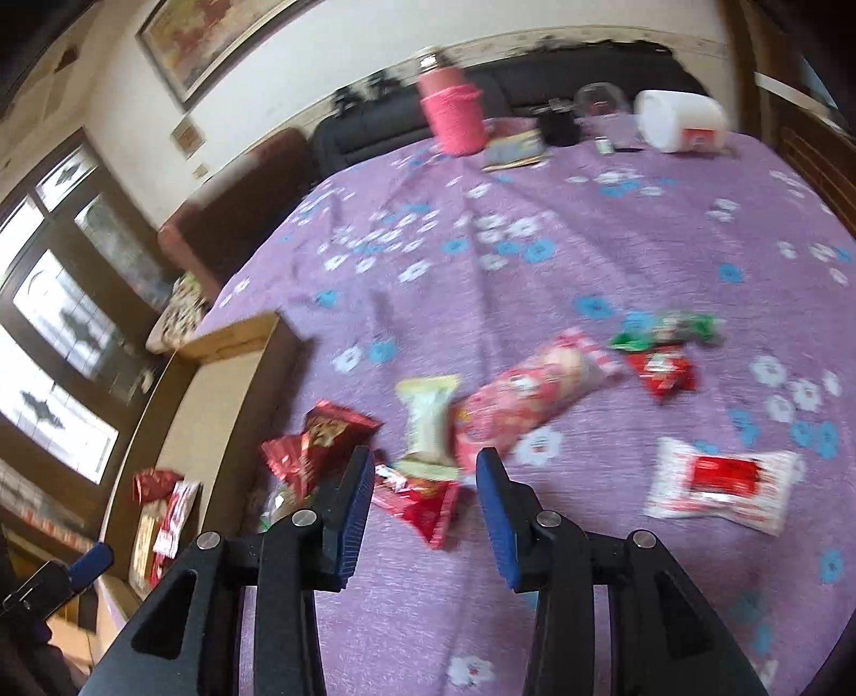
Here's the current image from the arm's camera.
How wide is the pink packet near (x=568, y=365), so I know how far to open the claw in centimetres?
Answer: Maybe 3.3 centimeters.
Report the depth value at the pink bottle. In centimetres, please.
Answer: The pink bottle sits about 34.1 centimeters away.
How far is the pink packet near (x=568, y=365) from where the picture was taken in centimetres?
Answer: That's 15.5 centimeters.
